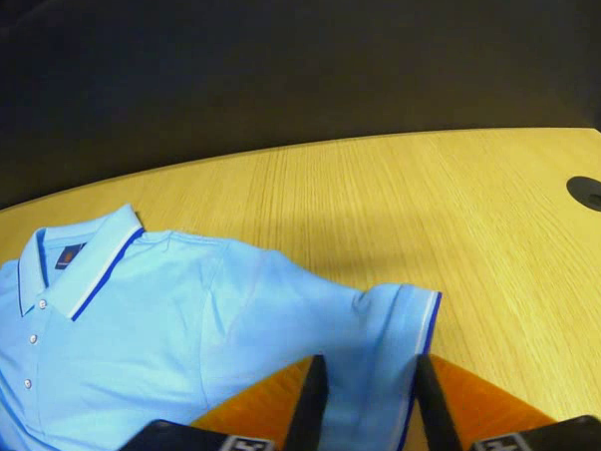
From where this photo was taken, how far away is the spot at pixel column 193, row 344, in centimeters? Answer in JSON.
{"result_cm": 17.5}
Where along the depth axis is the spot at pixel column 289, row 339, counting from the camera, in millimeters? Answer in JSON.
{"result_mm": 167}
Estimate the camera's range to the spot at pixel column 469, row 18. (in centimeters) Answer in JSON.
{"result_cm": 17.7}
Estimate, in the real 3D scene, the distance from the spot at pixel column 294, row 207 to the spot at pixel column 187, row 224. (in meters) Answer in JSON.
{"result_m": 0.090}
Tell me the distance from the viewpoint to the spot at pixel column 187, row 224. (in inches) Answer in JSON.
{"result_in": 10.0}
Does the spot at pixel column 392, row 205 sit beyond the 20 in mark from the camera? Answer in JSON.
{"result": false}
